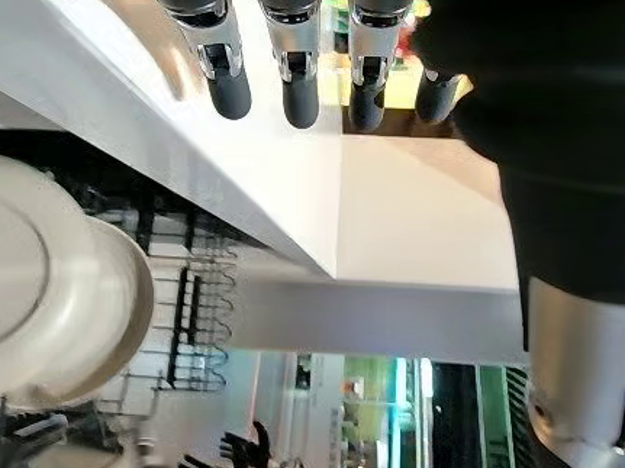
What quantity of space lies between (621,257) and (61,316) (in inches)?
13.92

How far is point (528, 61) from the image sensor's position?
52mm

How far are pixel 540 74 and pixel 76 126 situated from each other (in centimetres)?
14.7

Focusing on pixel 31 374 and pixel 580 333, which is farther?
pixel 31 374

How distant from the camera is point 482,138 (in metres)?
0.065

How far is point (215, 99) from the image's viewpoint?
0.151 m

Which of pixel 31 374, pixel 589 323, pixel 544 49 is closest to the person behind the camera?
pixel 544 49

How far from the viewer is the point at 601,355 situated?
7.4cm

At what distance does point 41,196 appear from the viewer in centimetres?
32.6

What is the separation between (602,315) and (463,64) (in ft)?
0.143

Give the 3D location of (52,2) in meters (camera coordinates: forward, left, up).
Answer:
(0.090, 0.051, 0.046)

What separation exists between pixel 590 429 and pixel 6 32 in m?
0.144

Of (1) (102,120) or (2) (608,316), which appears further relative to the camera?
(1) (102,120)

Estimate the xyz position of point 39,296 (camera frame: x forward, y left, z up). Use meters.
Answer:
(0.323, 0.188, -0.043)

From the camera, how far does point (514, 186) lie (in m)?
0.067

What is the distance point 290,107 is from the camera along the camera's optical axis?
0.171 meters

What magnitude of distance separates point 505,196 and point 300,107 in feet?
0.372

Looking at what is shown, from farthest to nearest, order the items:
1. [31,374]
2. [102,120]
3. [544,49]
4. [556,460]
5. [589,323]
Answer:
[31,374], [102,120], [556,460], [589,323], [544,49]

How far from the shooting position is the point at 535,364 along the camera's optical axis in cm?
8.9

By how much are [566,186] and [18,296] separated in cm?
34.7

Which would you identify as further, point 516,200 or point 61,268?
point 61,268

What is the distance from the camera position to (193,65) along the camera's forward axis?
163 millimetres

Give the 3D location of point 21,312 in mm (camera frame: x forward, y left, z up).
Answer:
(315, 196, -52)
